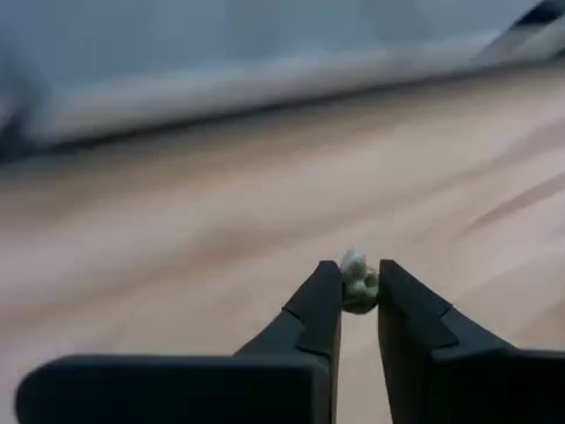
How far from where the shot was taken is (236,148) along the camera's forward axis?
0.920ft

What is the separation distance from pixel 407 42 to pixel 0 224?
0.34 meters

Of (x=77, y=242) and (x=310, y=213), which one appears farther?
(x=310, y=213)

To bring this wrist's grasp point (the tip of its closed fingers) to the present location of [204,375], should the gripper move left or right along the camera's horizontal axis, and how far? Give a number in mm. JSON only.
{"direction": "left", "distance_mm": 28}

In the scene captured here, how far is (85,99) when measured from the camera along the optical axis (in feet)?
0.82

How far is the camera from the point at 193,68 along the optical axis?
0.28 metres

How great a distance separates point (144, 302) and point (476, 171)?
0.29 metres

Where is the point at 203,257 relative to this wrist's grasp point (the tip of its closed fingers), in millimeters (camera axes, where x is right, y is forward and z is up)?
(-72, 145, -9)

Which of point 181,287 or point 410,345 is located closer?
point 410,345

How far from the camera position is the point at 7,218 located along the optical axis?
23.3cm

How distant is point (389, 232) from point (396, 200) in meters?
0.03

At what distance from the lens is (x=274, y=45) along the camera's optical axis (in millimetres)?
311

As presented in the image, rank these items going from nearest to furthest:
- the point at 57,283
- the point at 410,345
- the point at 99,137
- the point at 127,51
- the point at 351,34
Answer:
the point at 410,345 → the point at 57,283 → the point at 99,137 → the point at 127,51 → the point at 351,34

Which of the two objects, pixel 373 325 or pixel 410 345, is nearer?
pixel 410 345

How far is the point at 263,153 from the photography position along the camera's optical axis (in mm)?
285

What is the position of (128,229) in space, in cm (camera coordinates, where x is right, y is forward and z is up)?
(-9.5, 24.7, -1.1)

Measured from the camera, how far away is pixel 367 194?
0.30 metres

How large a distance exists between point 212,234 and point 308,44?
0.18 meters

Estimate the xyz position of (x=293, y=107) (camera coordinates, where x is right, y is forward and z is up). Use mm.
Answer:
(10, 303, 82)

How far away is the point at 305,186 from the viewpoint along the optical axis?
0.936 ft

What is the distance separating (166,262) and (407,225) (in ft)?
0.59

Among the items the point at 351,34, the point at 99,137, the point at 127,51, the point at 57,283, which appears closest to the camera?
the point at 57,283

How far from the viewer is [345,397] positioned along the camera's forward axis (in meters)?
0.25

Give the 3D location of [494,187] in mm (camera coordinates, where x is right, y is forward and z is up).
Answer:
(196, 332, 22)

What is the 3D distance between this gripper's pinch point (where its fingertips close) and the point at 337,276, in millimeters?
18

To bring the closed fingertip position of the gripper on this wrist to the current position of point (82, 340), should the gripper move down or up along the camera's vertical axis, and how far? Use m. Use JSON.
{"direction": "down", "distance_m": 0.052}

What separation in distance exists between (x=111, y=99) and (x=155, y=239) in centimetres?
9.4
